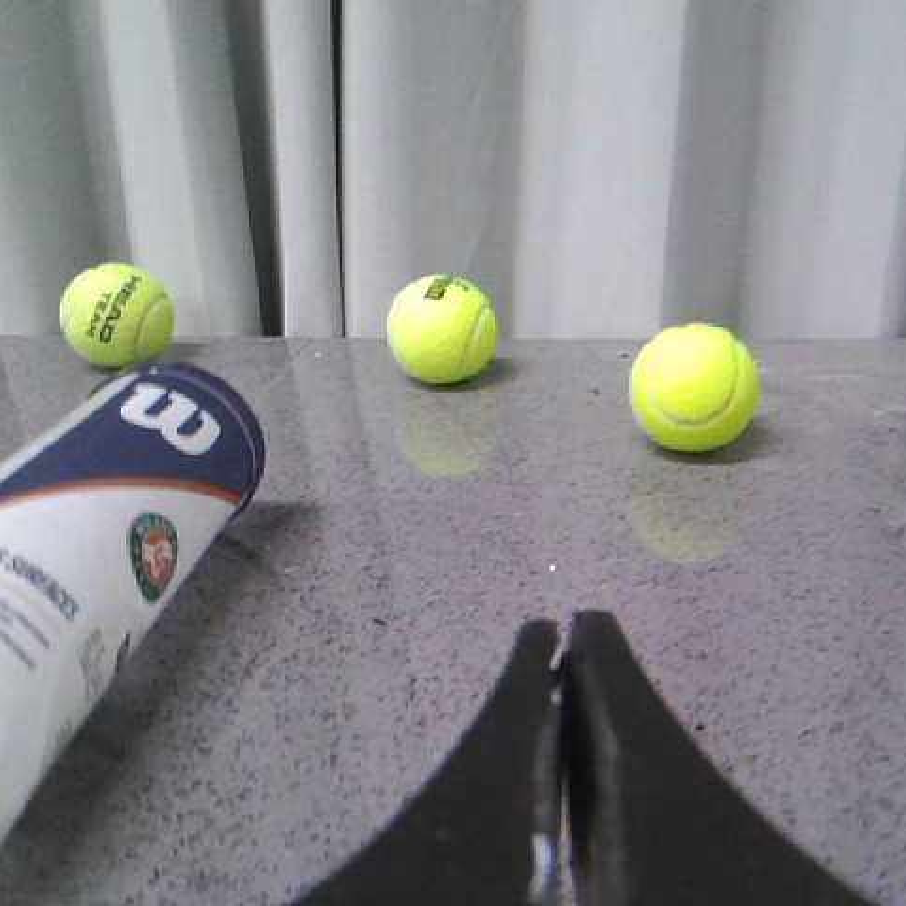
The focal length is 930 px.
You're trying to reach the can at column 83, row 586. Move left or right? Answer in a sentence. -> The lateral correction needed for the can at column 83, row 586 is to the left.
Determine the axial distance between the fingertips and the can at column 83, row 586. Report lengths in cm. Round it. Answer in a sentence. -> Looking down the gripper's axis, the fingertips are behind the can at column 83, row 586 by 15 centimeters.
